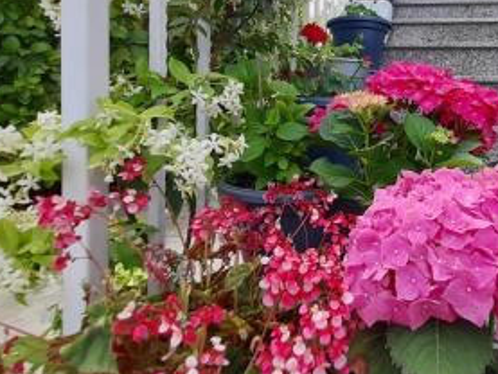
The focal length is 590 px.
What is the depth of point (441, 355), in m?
0.769
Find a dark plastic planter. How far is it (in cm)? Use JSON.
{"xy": [362, 35], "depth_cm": 238.9}
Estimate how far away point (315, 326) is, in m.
0.808
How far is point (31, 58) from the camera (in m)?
2.281
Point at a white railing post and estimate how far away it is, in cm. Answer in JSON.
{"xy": [83, 44], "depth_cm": 92.5}
